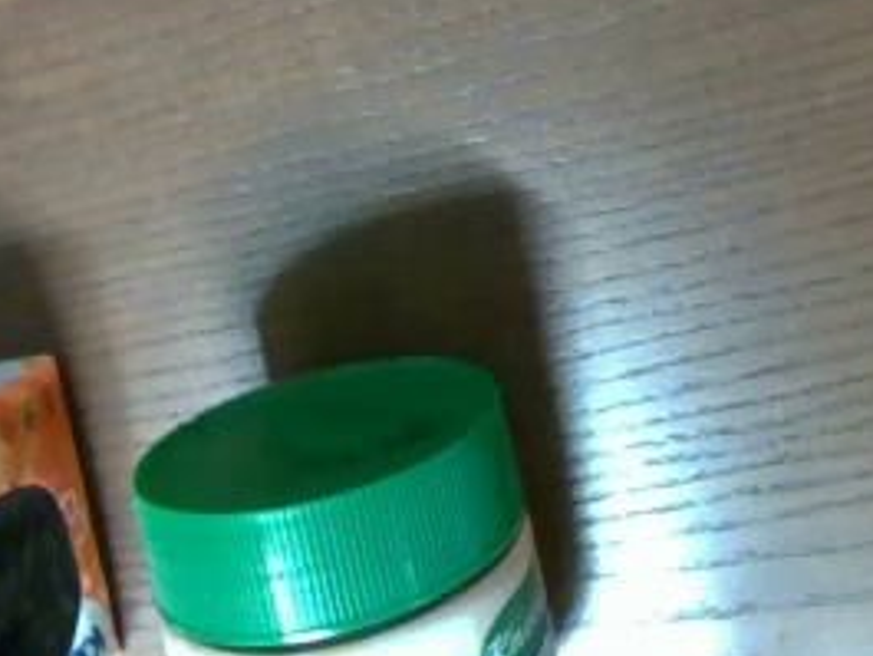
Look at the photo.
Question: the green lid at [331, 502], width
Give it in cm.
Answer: Probably around 6.0 centimeters.

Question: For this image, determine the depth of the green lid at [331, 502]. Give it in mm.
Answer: Looks like 162 millimeters.

